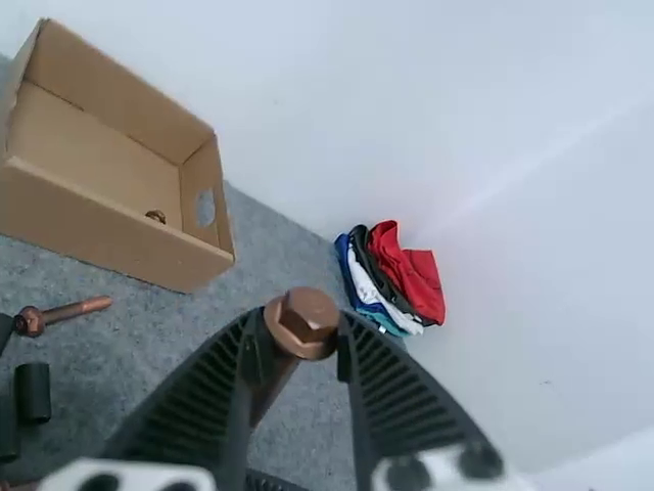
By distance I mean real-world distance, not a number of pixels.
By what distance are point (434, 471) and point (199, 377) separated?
5.1 cm

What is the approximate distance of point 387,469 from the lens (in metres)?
0.077

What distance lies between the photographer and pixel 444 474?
0.245 ft

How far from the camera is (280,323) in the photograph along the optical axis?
0.411 ft

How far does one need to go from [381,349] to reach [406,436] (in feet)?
0.079

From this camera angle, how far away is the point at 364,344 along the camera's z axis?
0.111m

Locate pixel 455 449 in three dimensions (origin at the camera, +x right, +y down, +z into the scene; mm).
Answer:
(24, 36, 82)

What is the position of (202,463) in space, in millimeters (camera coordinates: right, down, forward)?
(-20, 37, 79)

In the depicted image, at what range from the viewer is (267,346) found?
12.1 cm

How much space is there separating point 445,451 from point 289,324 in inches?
2.13

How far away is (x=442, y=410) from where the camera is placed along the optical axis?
0.300 ft

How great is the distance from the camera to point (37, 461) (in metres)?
0.244

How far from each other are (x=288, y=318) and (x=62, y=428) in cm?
21.1

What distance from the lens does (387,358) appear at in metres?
0.105

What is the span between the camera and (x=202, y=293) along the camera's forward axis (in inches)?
15.40

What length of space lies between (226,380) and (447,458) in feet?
0.154

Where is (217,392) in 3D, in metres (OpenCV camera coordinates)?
(-0.021, 0.031, 0.096)
